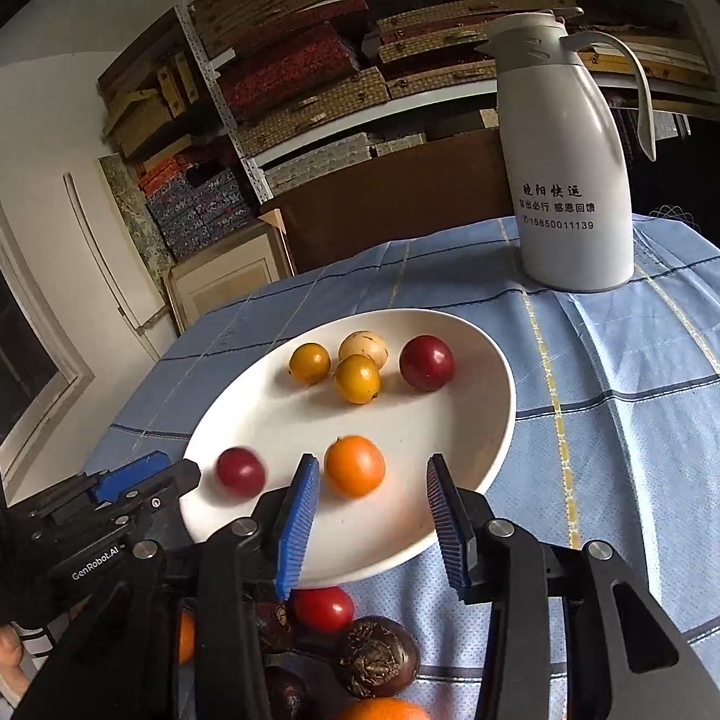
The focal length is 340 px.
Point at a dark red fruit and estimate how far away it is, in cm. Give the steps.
Pixel: (426, 363)
Endpoints: (407, 343), (446, 382)
Size in pixels = sqrt((446 - 407)^2 + (382 - 343)^2) = 55 px
Actual size ≈ 4.1 cm
Depth = focal length * actual size / size in pixels = 340 * 4.1 / 55 = 25.3 cm
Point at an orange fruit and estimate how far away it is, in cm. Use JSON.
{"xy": [355, 464], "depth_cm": 18.5}
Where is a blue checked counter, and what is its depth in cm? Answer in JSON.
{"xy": [648, 420], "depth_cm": 17.0}
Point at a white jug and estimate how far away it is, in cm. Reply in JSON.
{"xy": [571, 183], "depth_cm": 23.4}
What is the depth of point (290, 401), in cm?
30.8
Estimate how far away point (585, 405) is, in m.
0.201
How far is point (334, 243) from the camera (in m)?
1.129
